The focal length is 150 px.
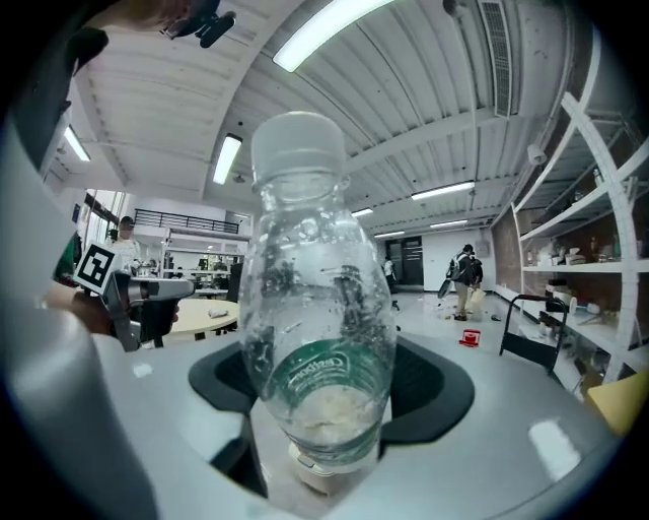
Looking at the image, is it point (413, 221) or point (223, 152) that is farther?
point (413, 221)

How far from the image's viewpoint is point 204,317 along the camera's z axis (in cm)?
80.3

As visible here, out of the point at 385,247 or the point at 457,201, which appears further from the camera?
the point at 385,247

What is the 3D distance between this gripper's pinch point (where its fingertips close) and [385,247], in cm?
588.2

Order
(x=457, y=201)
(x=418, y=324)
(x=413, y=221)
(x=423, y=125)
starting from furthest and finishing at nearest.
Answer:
1. (x=413, y=221)
2. (x=457, y=201)
3. (x=418, y=324)
4. (x=423, y=125)

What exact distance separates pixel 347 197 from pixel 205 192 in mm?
3492

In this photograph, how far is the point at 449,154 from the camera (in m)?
1.838

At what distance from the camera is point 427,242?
16.707 ft

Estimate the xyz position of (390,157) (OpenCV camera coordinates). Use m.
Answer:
(1.018, -1.621, 2.181)

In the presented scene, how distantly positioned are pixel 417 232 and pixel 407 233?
403mm

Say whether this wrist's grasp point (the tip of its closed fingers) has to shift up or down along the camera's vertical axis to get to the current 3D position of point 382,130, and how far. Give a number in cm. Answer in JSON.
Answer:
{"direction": "up", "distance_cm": 172.4}

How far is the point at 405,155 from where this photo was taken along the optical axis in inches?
82.00

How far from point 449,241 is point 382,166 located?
4.295 m

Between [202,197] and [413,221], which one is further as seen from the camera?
[413,221]

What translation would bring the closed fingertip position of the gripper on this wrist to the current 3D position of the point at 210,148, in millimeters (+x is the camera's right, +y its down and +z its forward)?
(-1637, -1535, 1431)

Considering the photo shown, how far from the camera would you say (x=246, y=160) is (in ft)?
7.079

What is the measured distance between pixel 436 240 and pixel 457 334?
404.7cm

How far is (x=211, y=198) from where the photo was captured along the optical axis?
3057mm

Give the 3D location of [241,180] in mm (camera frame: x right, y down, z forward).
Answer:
(-1425, -1233, 2149)

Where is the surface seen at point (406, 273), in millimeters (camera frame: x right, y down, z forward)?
(2825, 653, 5272)

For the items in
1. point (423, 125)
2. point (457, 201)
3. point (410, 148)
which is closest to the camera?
point (423, 125)

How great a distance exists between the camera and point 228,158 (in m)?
1.615

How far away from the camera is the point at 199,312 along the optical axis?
2.911ft

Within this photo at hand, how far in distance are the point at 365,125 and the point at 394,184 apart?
5.504 ft

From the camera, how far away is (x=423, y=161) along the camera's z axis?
7.057 feet

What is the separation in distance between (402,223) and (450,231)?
6.332 feet

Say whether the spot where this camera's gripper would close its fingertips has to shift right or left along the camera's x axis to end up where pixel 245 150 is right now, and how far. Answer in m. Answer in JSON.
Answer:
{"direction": "left", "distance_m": 1.284}
